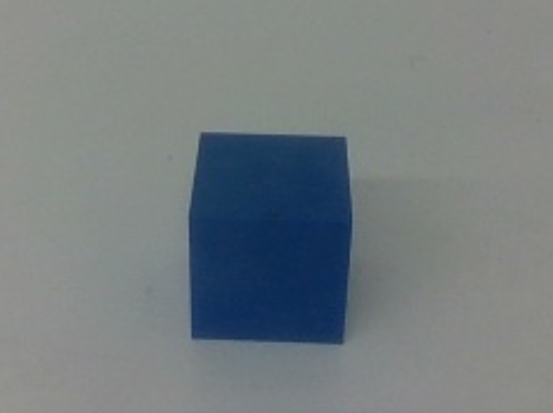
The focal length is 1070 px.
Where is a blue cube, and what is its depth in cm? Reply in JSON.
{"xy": [268, 223], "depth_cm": 32.4}
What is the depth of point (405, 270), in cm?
38.7
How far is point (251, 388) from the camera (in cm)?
33.7
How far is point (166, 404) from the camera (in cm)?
33.1
